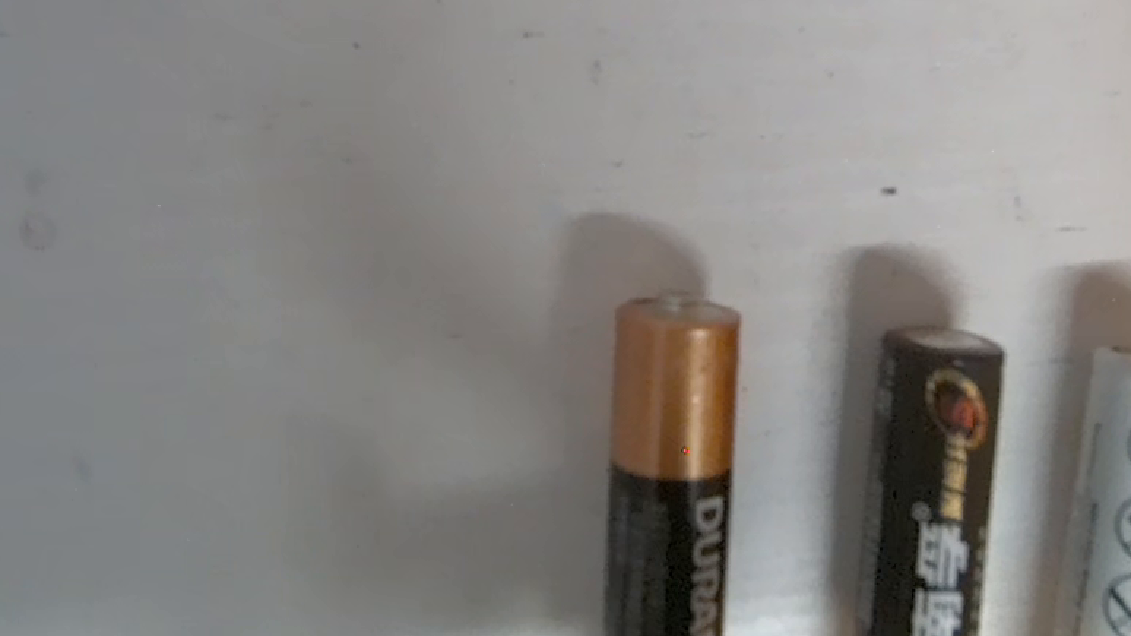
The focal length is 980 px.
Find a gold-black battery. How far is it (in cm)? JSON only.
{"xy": [677, 339], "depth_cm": 10.4}
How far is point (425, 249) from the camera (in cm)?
11.1
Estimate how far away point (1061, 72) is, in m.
0.118
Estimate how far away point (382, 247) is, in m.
0.111
